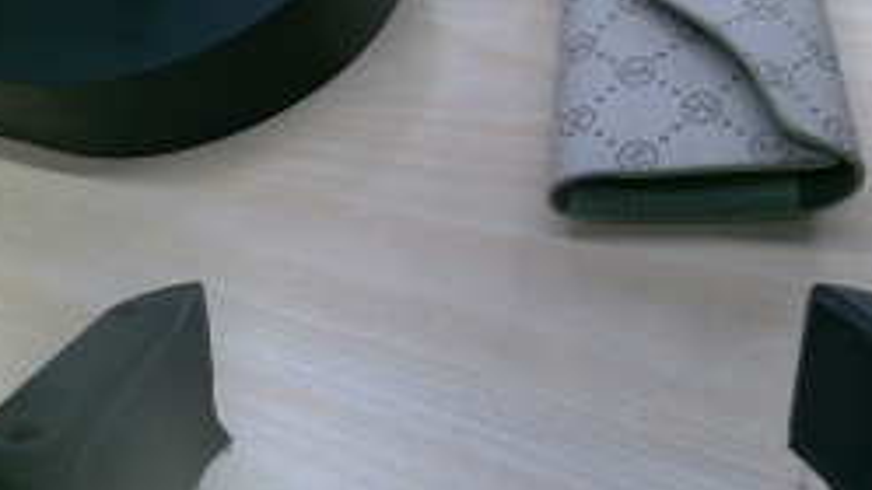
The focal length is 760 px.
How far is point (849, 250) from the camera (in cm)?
16.4
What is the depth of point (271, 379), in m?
0.173
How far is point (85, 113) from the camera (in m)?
0.211
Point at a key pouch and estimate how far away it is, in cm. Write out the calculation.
Position in the image: (695, 50)
Opposite edges: (562, 43), (831, 43)
Size in pixels = 831 - 562 = 269 px
Actual size: about 6.1 cm
Depth = focal length * actual size / size in pixels = 760 * 6.1 / 269 = 17.2 cm
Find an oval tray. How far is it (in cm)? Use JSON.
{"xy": [134, 103], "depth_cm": 20.7}
